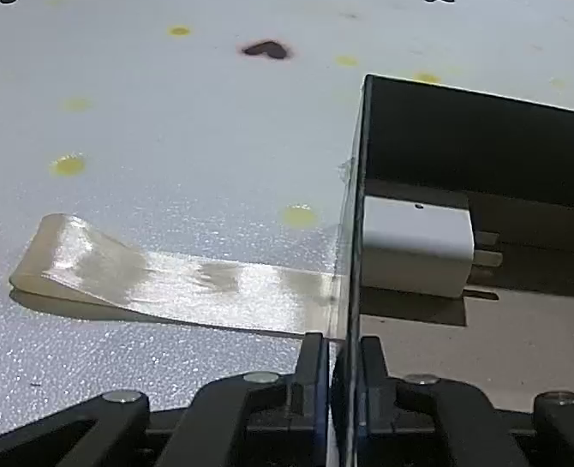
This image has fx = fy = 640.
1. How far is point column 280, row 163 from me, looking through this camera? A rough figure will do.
About 0.30 meters
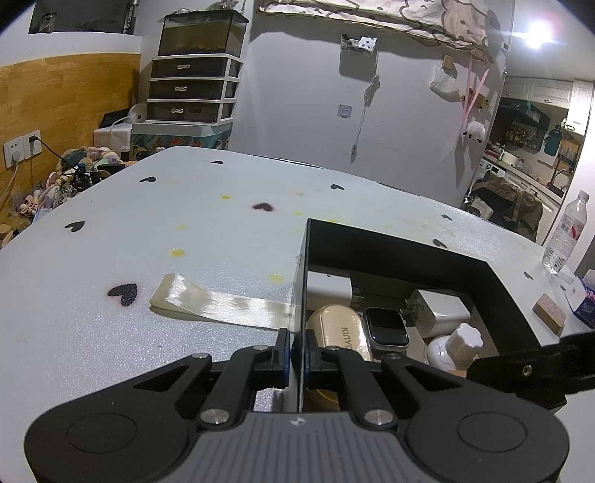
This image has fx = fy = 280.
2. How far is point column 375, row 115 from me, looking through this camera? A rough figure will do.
About 1.02 meters
